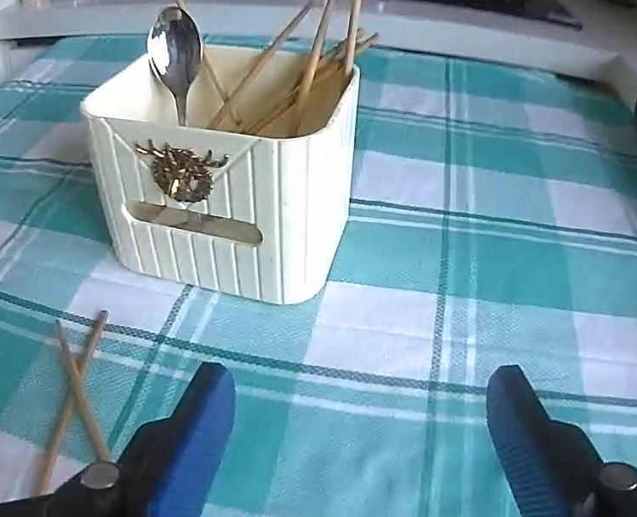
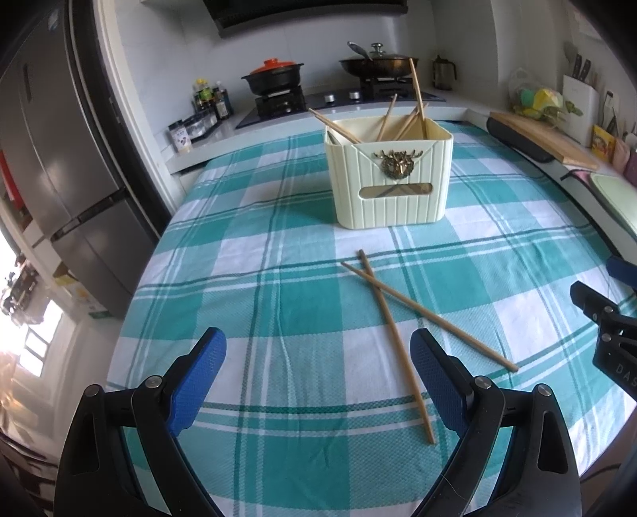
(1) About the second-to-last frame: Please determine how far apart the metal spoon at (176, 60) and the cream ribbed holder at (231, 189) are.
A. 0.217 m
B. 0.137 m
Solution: B
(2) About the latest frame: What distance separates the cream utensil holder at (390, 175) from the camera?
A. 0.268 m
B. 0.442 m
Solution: A
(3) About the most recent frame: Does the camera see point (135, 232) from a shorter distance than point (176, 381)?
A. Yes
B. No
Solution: B
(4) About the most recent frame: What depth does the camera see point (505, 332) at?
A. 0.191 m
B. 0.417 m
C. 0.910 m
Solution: A
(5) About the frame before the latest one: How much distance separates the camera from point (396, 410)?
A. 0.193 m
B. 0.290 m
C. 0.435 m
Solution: B
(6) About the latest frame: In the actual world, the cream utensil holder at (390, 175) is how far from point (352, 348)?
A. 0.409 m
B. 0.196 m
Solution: B
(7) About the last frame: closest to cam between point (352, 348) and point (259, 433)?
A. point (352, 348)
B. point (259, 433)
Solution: B
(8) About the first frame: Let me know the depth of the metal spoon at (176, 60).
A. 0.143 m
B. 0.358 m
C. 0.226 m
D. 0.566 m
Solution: B
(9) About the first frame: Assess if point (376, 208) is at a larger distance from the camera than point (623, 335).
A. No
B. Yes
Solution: B
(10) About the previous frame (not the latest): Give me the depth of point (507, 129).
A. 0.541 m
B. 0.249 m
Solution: A
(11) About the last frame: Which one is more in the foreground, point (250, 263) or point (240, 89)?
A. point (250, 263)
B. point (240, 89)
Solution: A
